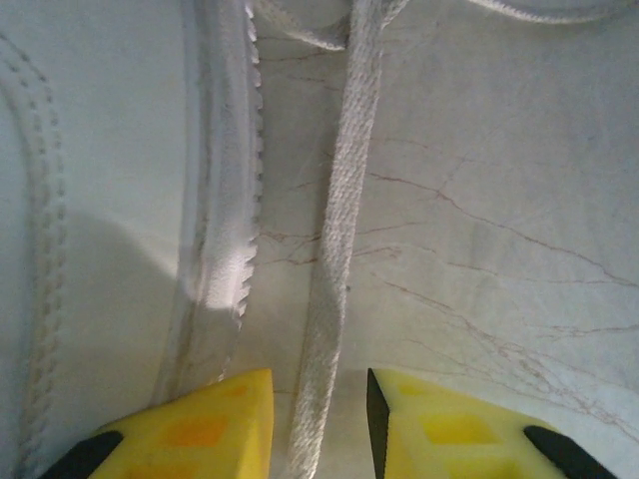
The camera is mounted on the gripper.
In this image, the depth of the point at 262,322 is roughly 9.5 centimeters.
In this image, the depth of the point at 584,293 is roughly 9.2 centimeters.
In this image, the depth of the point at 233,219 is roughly 8.6 centimeters.
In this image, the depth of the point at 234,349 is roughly 9.5 centimeters.
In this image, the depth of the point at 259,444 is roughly 7.4 centimeters.
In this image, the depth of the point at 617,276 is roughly 9.1 centimeters.
